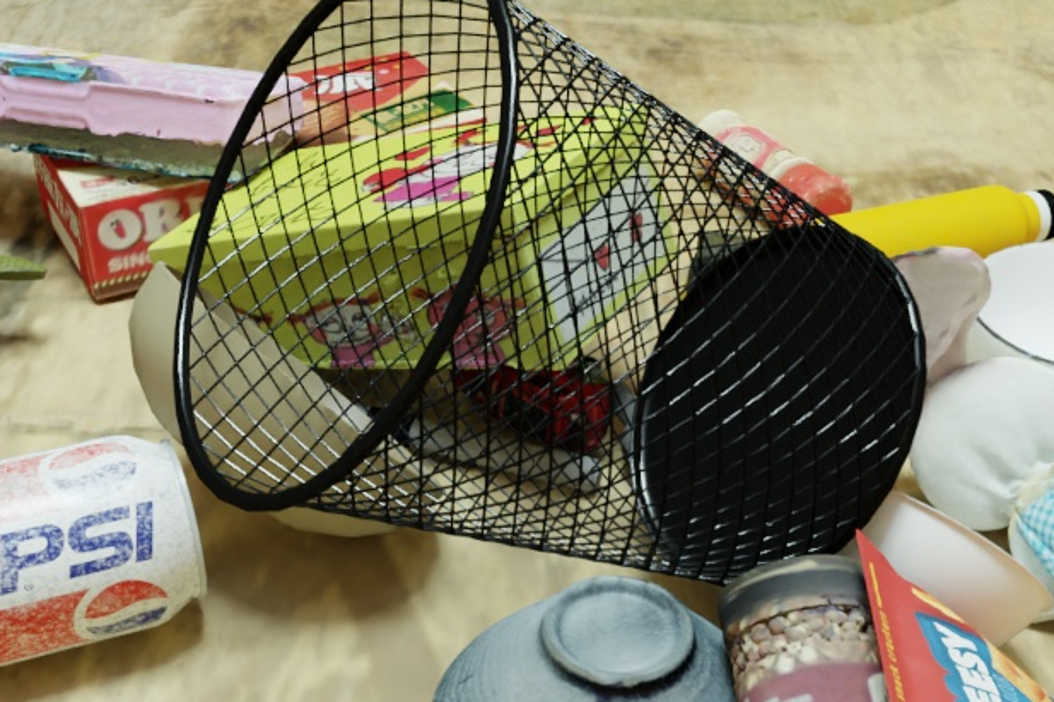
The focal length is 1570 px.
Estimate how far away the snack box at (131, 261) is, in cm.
88.6
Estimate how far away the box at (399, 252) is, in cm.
73.4
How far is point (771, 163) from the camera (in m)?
0.876
